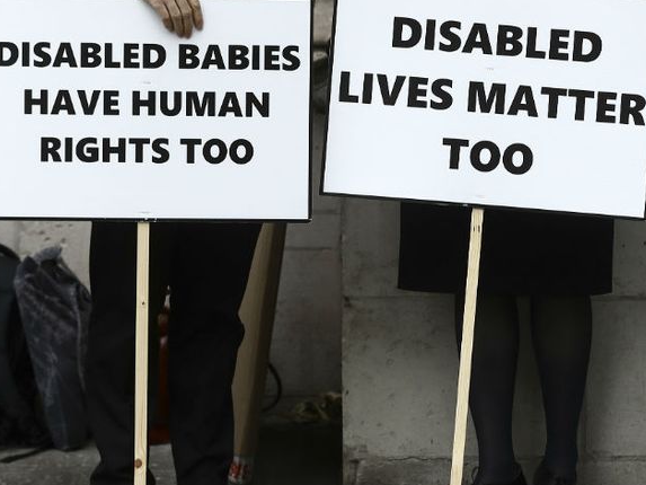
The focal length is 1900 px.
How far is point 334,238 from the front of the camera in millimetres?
6648

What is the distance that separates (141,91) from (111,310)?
2.07 ft

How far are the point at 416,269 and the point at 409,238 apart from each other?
0.09 metres

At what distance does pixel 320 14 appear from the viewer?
6267 millimetres

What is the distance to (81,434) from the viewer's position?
614 centimetres

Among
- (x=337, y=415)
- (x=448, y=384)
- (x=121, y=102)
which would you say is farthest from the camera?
(x=337, y=415)

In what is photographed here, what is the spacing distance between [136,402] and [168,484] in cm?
103

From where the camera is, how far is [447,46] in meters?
4.72

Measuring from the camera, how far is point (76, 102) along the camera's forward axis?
4.69 m

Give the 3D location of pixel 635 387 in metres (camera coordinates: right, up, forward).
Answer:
(0.91, -0.42, 5.55)

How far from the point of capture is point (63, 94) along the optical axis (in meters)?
4.69

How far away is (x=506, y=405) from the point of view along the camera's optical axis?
527cm

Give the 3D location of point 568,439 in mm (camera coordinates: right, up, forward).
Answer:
(682, -546, 5266)

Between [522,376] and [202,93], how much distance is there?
1.44 metres

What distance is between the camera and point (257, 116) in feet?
15.4

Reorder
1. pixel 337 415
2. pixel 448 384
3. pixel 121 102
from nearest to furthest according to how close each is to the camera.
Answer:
pixel 121 102 → pixel 448 384 → pixel 337 415

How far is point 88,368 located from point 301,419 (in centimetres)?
171

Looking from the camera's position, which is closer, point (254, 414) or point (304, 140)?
point (304, 140)

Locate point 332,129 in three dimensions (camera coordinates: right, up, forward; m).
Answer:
(0.02, 0.28, 4.75)

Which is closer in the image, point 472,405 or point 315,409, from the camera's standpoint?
point 472,405

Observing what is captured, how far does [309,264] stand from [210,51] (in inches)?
82.5

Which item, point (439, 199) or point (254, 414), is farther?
point (254, 414)

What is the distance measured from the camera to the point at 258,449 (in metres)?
6.17
